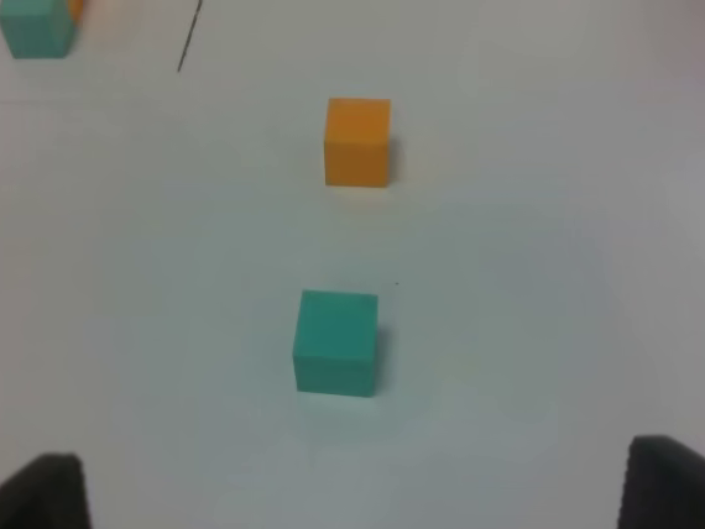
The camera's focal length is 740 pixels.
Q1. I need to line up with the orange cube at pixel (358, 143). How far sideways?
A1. right: 2.1 centimeters

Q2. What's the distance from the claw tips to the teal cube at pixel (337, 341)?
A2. 25.1 centimeters

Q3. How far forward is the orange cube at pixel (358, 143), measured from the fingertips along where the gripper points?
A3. 35.8 centimeters

